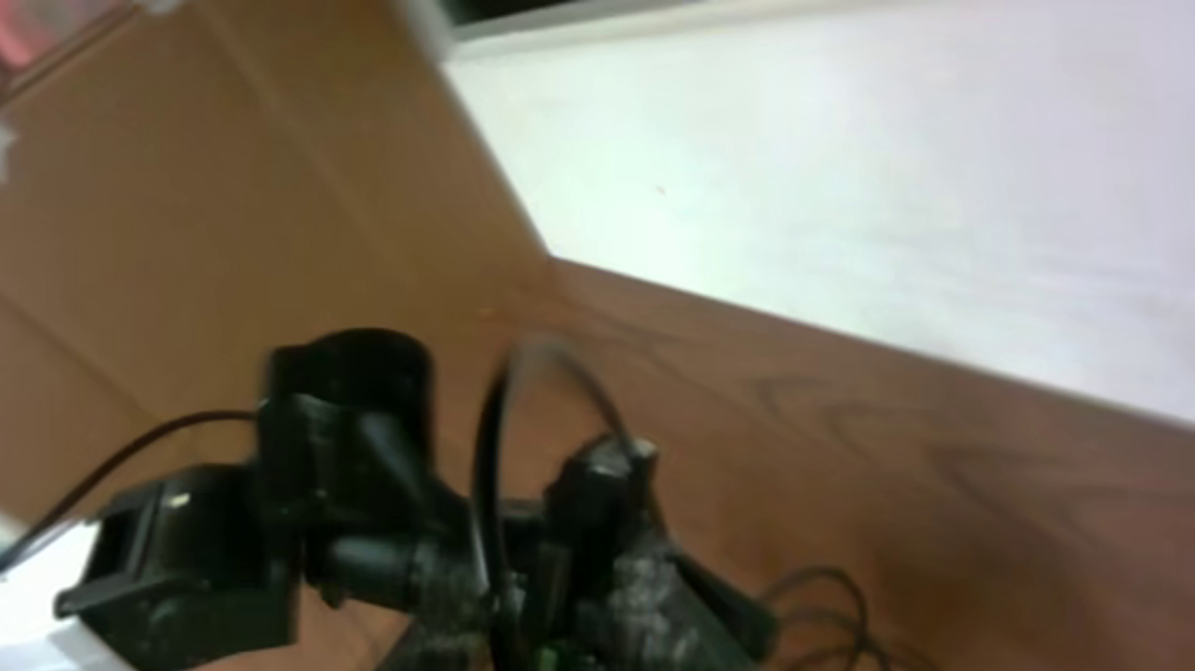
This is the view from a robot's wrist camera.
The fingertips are 0.483 metres off the table.
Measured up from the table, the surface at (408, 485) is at 0.402 metres.
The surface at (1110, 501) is 0.000 metres above the table.
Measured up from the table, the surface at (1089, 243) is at 0.158 metres.
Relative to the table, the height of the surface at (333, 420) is 0.439 metres.
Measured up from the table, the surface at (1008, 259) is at 0.133 metres.
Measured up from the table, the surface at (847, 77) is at 0.294 metres.
